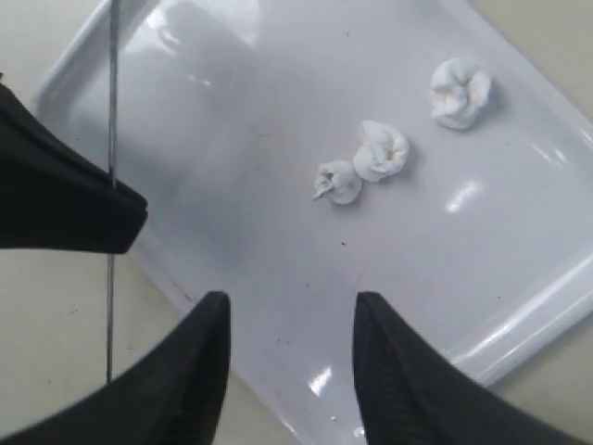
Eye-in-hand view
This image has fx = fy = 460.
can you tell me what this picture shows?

a black gripper holds a thin metal rod over a shiny white tray with three small crumpled white lumps on it, while two dark gripper fingers poke in from the bottom.

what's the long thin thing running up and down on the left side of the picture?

a thin metal skewer or rod

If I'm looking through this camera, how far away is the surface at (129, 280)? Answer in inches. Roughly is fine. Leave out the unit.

10

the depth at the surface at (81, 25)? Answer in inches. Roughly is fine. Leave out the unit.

9

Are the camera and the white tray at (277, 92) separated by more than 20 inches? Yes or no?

no

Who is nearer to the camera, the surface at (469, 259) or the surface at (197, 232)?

surface at (469, 259)

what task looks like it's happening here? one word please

skewering

